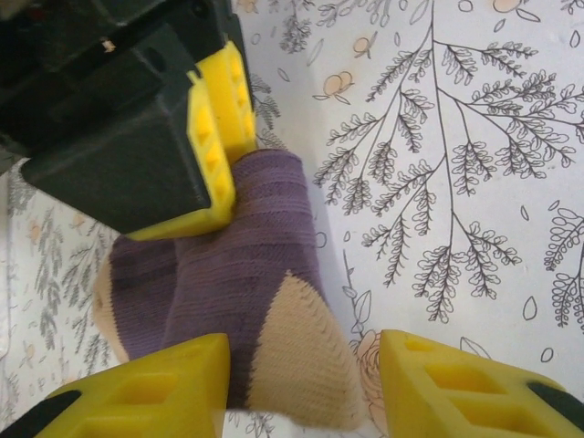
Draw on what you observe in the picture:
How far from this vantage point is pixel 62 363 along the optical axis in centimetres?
22.5

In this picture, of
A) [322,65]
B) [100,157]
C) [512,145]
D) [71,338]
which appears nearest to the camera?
[100,157]

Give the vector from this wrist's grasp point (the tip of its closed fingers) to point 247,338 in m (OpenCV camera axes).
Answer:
(-0.015, -0.001, 0.006)

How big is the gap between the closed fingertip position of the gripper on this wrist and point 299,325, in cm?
0.7

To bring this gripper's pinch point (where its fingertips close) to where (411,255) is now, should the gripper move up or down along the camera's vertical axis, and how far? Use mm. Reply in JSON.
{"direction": "up", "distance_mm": 21}

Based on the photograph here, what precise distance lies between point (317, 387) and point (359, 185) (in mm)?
79

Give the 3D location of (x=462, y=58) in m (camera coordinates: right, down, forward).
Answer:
(0.062, -0.059, 0.130)

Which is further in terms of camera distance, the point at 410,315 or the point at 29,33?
the point at 410,315

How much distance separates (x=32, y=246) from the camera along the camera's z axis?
0.28m

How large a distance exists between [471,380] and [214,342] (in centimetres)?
5.6

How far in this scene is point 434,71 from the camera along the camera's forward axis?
135 mm

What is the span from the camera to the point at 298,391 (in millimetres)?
92

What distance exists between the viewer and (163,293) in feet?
0.52

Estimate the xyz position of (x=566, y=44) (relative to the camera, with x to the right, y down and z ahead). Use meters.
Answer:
(0.087, -0.057, 0.114)

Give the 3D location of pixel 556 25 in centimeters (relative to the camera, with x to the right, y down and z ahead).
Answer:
(8.6, -6.4, 11.6)

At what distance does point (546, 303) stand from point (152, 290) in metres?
0.15

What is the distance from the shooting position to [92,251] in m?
0.23

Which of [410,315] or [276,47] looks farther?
[276,47]

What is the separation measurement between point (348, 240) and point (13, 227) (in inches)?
12.04

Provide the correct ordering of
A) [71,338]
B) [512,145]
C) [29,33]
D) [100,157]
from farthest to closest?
[71,338] → [512,145] → [100,157] → [29,33]

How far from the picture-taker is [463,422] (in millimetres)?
54

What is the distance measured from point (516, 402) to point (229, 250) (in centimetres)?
8.9

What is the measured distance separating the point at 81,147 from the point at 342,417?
0.10 meters

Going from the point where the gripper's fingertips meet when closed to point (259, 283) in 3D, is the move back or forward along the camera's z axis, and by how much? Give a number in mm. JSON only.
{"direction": "forward", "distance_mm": 18}

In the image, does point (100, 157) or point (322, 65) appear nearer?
point (100, 157)

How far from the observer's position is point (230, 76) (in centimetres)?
12.8

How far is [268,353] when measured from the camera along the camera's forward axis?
3.79 inches
